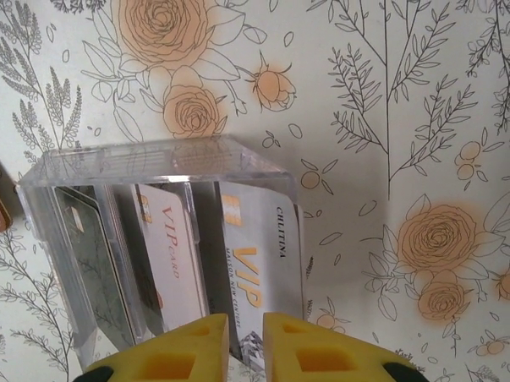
If the end effector travels 12 millimetres straight along where it's pointed, does it stop short of the credit cards near (260, 254)? Return JSON.
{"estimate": true}

The gripper should point straight at the credit cards near (260, 254). How far must it move in each in-plane direction? [mm] Return JSON. Positive means right and down.
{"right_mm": 6, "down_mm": -7}

fingertips—the dark card near (95, 254) distance? [mm] Return JSON.
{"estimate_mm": 81}

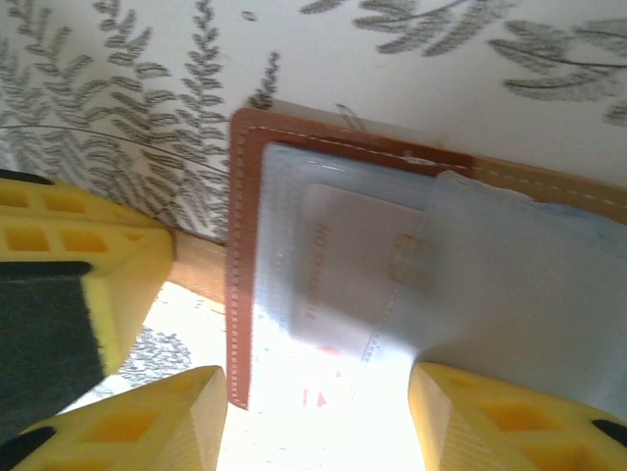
The gripper should point straight at the pale card near (344, 265). How far must it move in each in-plane direction? [mm] Return JSON. Count right and down as positive.
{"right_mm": 6, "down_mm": -24}

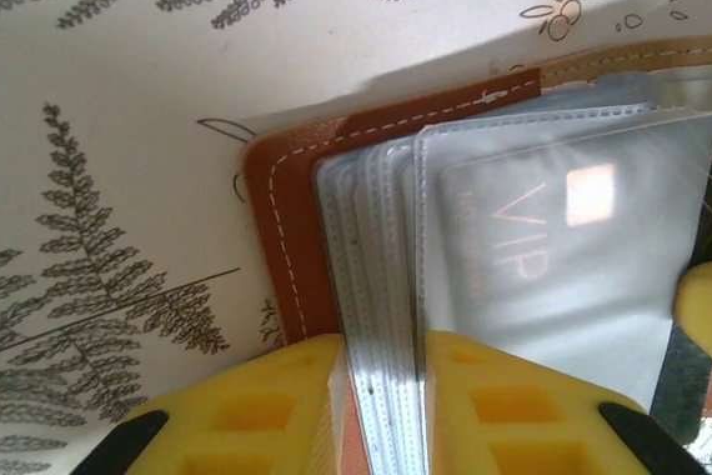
The gripper should point straight at the pale grey card near (568, 249). How far must it move in each in-plane direction? [mm] Return JSON. Positive means right and down.
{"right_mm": 38, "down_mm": -16}

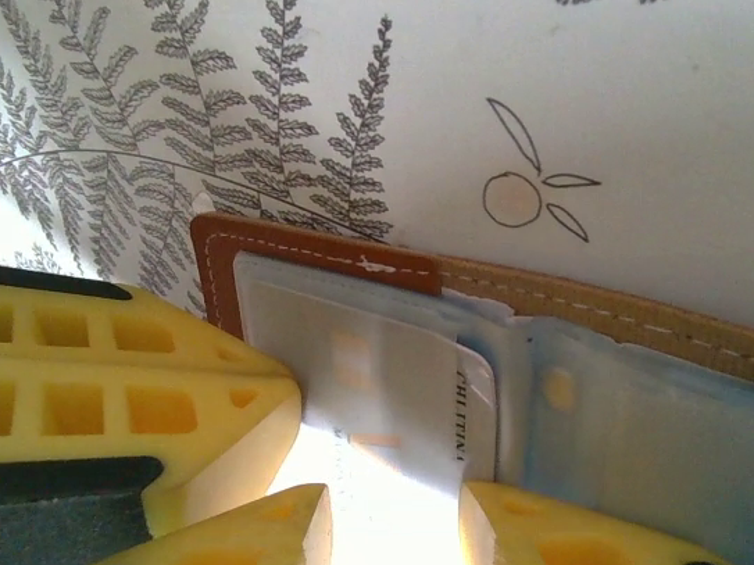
The gripper should point straight at the pale grey credit card near (363, 368). How far must it move in each in-plane direction? [mm] Return JSON. Positive means right and down.
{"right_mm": -7, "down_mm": -20}

